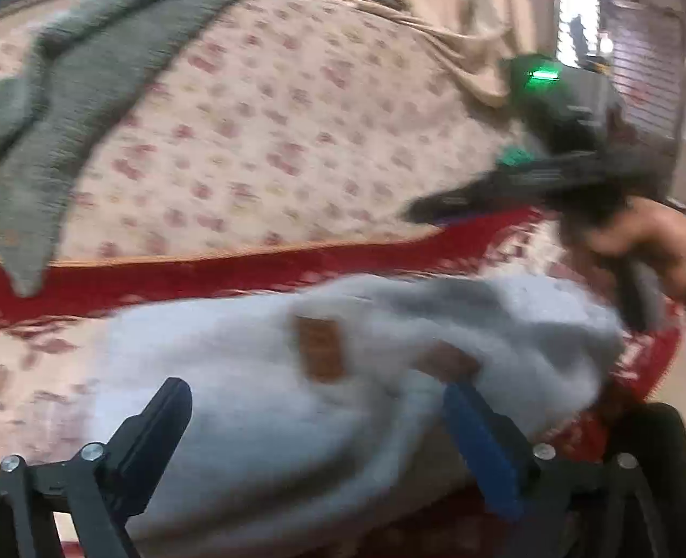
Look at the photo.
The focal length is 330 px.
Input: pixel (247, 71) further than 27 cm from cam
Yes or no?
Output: yes
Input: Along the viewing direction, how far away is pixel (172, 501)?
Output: 10.4 cm
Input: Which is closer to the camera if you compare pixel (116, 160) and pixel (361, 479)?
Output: pixel (361, 479)
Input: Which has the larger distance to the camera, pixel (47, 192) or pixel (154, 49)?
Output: pixel (154, 49)
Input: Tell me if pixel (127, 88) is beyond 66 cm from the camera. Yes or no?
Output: no
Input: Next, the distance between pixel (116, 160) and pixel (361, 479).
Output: 53.2 cm
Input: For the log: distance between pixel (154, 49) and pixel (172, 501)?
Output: 58.6 cm
